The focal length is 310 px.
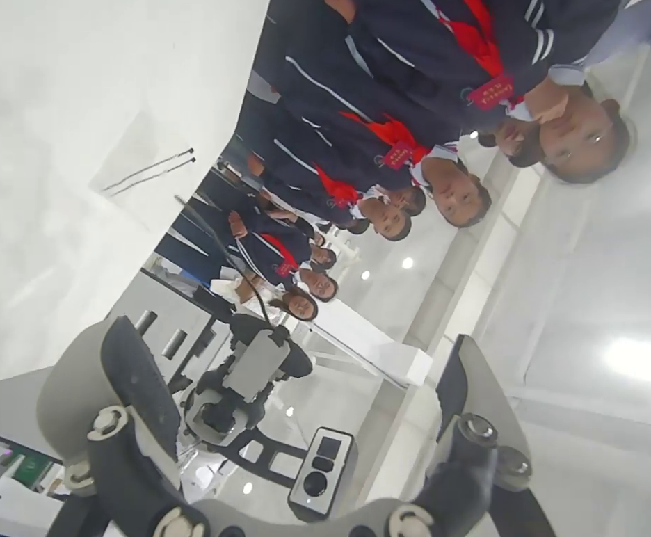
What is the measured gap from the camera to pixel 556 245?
11.517 feet

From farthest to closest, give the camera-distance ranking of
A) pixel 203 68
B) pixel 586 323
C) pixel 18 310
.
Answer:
pixel 586 323, pixel 203 68, pixel 18 310

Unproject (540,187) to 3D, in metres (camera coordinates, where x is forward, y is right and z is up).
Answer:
(3.890, 2.336, 0.863)

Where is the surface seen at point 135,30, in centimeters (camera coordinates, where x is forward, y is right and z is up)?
(22.9, -14.1, 17.3)

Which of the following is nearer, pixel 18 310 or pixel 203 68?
pixel 18 310

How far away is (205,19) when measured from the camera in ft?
1.039

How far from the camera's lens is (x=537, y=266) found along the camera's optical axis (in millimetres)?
3512

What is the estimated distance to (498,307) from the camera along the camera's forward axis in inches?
139.11

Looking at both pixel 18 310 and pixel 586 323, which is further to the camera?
pixel 586 323

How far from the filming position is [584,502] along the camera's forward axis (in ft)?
8.184

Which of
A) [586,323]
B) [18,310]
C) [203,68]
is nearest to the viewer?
[18,310]

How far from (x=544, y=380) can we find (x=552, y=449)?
0.589 m

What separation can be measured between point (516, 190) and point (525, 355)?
5.645 feet

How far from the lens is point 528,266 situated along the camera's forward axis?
3.552m

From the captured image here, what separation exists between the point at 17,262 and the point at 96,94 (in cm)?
15.6

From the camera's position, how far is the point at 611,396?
2.726 metres

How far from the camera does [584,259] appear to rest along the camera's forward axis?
331.1cm

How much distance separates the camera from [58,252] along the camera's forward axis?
11.31 inches

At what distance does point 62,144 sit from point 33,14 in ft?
0.312

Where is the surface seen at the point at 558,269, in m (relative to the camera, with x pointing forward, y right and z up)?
(3.398, 2.259, -0.043)

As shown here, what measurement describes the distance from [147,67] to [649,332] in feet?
12.415

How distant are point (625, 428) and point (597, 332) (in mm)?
772
